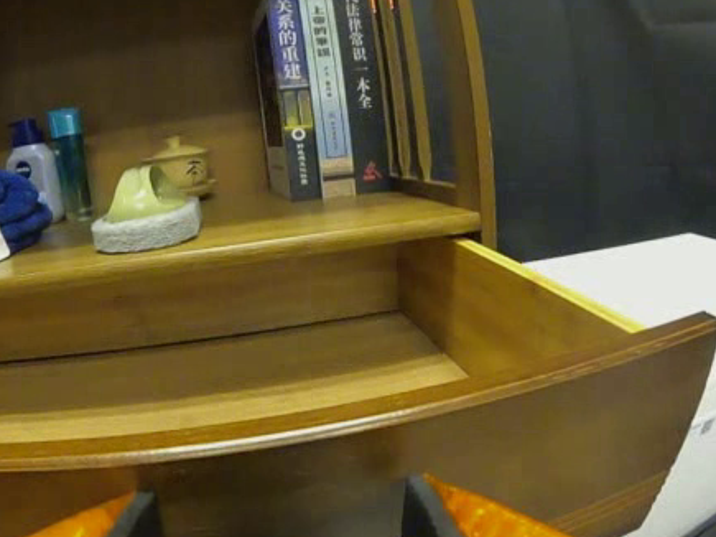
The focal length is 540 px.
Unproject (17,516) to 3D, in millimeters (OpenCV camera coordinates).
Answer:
(-98, 86, 120)

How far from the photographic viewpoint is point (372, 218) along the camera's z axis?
394mm

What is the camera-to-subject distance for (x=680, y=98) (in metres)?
1.021

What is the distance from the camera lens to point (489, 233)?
1.252 ft

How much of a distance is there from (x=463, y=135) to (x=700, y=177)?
98.7cm

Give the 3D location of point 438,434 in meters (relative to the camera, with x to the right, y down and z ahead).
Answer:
(0.024, 0.054, 0.148)

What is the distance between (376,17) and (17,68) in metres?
0.462

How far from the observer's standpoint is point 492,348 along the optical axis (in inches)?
13.67

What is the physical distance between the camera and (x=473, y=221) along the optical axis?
14.99 inches

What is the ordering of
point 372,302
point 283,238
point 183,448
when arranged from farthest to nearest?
1. point 372,302
2. point 283,238
3. point 183,448

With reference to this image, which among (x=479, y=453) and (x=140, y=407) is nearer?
(x=479, y=453)

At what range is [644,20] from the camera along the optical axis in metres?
1.002

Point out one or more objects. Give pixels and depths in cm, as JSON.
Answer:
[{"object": "wooden tabletop", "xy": [292, 234], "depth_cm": 36.1}]

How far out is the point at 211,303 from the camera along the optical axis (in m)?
0.464

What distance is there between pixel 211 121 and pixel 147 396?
1.432 feet

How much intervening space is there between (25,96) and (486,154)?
1.888 ft

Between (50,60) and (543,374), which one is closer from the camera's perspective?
(543,374)

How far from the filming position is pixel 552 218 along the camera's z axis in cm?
114.6
